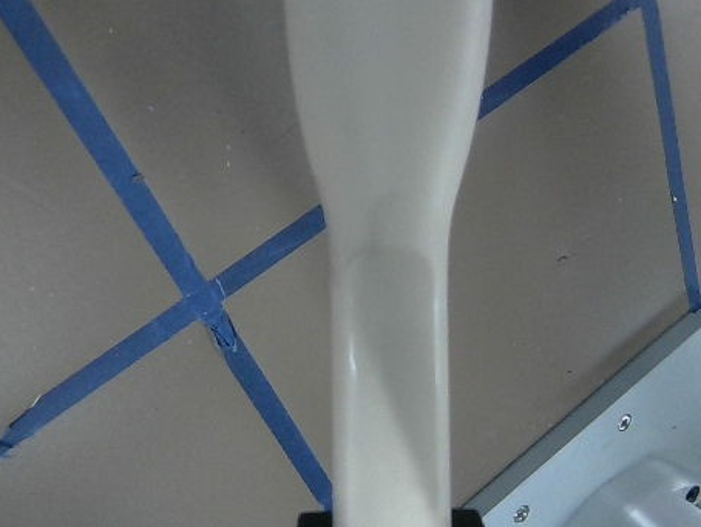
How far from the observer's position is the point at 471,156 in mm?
313

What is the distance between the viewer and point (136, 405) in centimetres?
26.7

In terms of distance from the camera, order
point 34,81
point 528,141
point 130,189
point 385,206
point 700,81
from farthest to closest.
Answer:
1. point 700,81
2. point 528,141
3. point 130,189
4. point 34,81
5. point 385,206

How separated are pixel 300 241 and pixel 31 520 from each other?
144 millimetres

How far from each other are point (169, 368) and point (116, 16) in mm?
125

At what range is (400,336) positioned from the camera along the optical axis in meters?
0.135

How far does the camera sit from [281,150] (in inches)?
10.41

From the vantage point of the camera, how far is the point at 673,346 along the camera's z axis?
425mm

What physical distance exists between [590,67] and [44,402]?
0.270 m

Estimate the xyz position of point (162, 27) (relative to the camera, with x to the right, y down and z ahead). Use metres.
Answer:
(-0.059, -0.074, 0.229)

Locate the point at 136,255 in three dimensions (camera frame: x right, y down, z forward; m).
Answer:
(-0.074, -0.003, 0.248)

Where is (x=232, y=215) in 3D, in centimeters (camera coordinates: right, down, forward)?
(-4.3, -1.7, 26.2)

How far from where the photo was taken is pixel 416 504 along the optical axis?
0.449ft

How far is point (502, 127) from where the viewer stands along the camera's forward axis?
31.7 cm

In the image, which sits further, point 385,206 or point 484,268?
point 484,268

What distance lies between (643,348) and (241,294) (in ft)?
0.880

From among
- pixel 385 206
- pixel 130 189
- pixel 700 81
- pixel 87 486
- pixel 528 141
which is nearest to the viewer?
pixel 385 206

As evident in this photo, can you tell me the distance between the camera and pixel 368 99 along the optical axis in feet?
0.426

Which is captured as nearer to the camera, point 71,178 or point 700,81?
point 71,178

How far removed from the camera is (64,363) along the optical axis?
0.247 meters

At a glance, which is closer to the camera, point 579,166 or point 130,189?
point 130,189

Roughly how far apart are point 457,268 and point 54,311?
17.5 cm

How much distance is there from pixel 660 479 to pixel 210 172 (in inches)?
13.27
